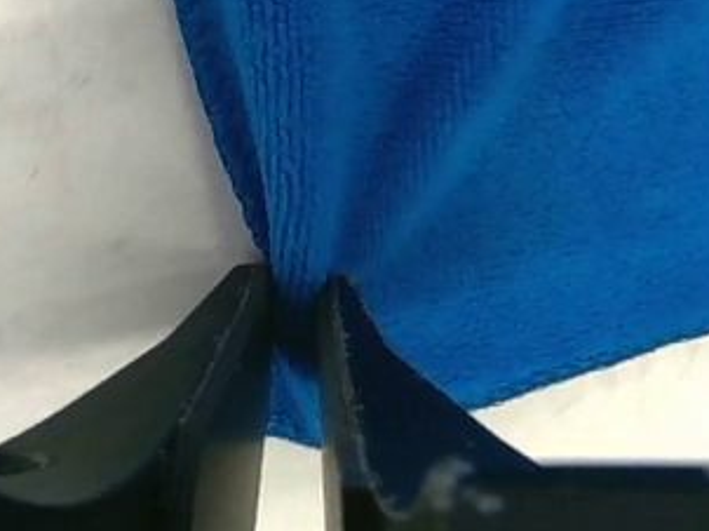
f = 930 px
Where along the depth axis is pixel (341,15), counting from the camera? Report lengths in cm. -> 12.0 centimeters.
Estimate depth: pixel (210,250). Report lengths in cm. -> 14.6 centimeters.
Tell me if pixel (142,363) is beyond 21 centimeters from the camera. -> No.
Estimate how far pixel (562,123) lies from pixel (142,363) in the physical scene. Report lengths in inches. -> 2.9 inches.
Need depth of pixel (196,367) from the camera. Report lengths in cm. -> 10.1 centimeters.
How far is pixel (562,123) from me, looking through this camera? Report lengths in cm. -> 13.9 centimeters.
